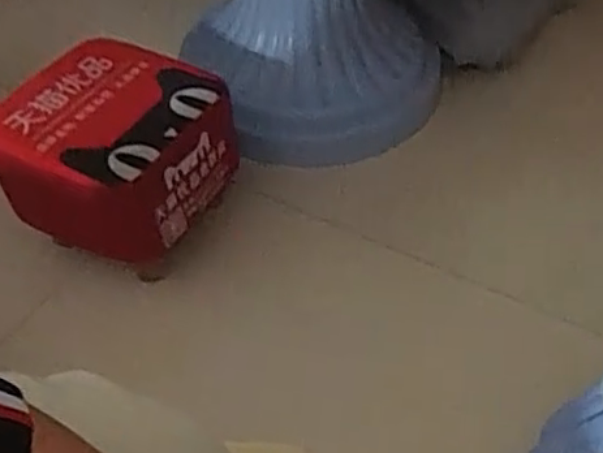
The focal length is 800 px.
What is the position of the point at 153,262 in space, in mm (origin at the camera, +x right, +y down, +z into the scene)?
(-206, 52, 1142)

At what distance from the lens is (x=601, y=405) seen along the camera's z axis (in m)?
0.753

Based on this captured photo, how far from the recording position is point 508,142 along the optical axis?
1.606 metres

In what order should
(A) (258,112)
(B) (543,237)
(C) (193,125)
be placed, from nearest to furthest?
1. (C) (193,125)
2. (A) (258,112)
3. (B) (543,237)

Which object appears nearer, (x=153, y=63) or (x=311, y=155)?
(x=153, y=63)

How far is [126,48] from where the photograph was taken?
120.4 cm

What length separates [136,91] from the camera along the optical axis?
1148 millimetres

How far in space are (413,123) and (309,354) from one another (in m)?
0.430

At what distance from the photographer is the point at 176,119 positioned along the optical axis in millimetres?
1107

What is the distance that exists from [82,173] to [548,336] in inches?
26.12

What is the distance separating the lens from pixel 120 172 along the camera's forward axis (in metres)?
1.039

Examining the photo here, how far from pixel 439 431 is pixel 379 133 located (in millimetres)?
494

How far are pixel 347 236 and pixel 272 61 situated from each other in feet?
0.982

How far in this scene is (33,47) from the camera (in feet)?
6.051

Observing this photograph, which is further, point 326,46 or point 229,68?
point 229,68

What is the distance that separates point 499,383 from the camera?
3.740 ft

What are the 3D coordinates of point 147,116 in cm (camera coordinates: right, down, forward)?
(-20.5, -14.7, 111.3)

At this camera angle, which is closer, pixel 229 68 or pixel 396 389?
pixel 396 389

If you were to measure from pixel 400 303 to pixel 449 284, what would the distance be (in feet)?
0.301

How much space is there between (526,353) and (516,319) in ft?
0.168

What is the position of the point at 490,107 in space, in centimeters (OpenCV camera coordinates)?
(37.8, -23.8, 158.1)

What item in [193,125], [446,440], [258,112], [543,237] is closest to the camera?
[193,125]

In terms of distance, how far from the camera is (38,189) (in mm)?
1092
